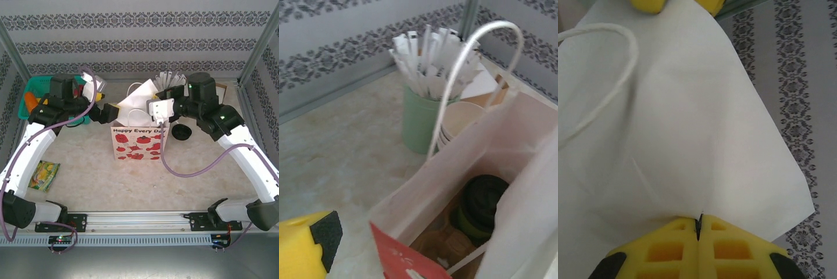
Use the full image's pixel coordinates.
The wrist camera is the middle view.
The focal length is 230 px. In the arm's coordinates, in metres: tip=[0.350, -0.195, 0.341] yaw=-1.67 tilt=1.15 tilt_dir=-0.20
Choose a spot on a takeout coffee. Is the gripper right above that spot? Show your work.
Takeout coffee: at (483, 200)
Spot straight below the gripper: (431, 259)
Error right in the picture ≈ 0.085 m
Error up in the picture ≈ 0.107 m
Picture right, in the arm's axes = (cos(yaw), sin(yaw)) = (cos(-1.67), sin(-1.67)) = (-0.099, -0.995)
Picture up, in the arm's axes = (-sin(yaw), cos(yaw)) = (0.995, -0.099)
Move = error right × picture right + error up × picture up = 0.085 × (-0.099, -0.995) + 0.107 × (0.995, -0.099) = (0.098, -0.095) m
Goal = tip + move = (0.350, -0.195) + (0.098, -0.095) = (0.448, -0.290) m
Length of the move = √(0.098² + (-0.095)²) = 0.136 m
Lined up (within 0.02 m)? 0.136 ≥ 0.02, so no
